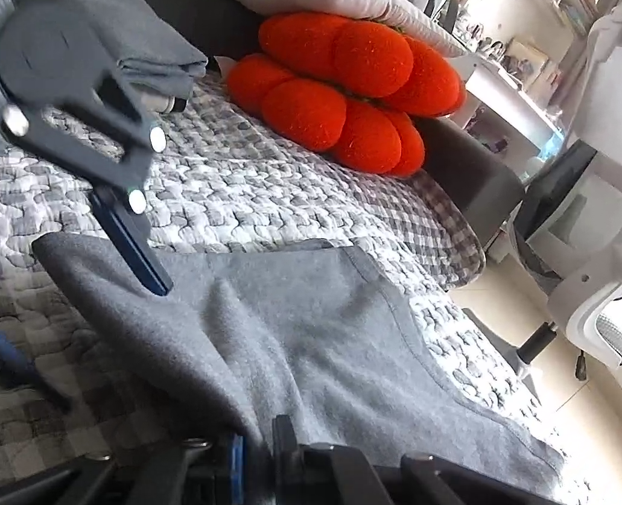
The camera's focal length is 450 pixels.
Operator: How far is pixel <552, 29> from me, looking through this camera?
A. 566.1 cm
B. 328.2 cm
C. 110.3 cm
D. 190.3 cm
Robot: D.
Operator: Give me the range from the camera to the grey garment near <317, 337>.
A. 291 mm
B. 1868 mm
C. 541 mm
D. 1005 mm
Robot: A.
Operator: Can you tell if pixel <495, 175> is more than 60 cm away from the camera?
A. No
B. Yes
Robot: B.
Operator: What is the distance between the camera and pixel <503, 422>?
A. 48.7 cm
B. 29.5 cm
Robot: B.
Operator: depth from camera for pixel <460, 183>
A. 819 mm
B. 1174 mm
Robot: A.
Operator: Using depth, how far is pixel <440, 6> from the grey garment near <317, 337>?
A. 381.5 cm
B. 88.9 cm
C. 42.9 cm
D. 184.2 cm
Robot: B.
